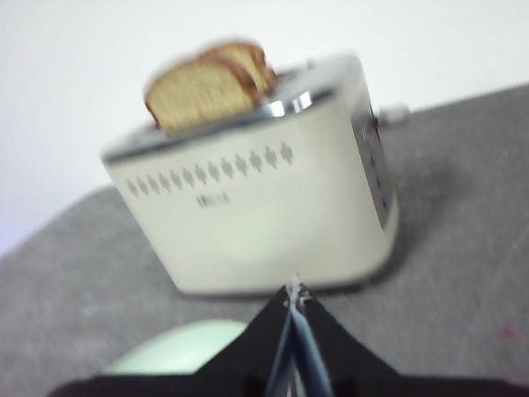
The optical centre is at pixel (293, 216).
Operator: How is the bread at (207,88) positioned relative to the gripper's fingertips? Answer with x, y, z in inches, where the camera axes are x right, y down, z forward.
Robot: [-2.8, -5.1, 7.9]
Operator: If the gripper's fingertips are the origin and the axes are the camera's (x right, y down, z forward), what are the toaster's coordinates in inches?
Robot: [-0.7, -1.8, 7.8]
